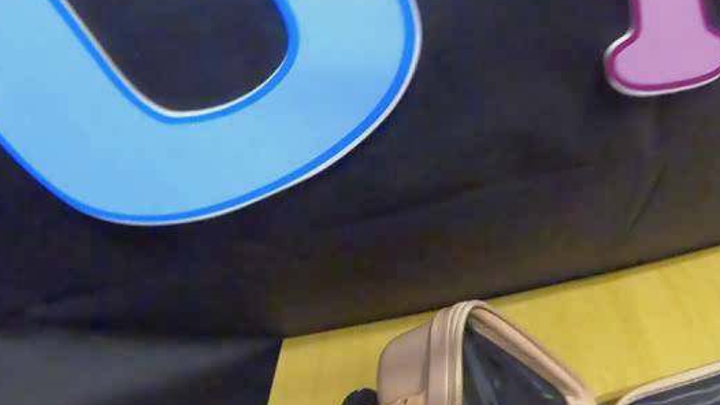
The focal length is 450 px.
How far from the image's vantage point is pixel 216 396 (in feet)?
1.688

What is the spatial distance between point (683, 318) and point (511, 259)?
249 mm

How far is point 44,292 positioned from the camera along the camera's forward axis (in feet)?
1.195

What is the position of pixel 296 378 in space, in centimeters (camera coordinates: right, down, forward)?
(-8.2, 25.1, 51.0)

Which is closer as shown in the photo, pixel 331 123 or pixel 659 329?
pixel 331 123

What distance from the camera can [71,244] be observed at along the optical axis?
1.086ft

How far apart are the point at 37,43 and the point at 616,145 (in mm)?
422

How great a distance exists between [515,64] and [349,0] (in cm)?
11.5

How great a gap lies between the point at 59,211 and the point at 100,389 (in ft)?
0.932

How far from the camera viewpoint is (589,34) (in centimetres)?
24.8

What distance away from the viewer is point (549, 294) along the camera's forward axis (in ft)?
1.560

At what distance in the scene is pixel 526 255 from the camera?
40.1 cm

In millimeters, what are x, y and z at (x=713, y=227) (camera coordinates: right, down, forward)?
(396, 6, 376)

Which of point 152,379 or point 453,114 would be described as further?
point 152,379

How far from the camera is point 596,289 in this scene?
1.536ft

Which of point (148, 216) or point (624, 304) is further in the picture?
point (624, 304)

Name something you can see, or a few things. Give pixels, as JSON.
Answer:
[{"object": "pink suitcase", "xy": [422, 402]}]

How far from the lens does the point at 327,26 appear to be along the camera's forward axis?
241 mm
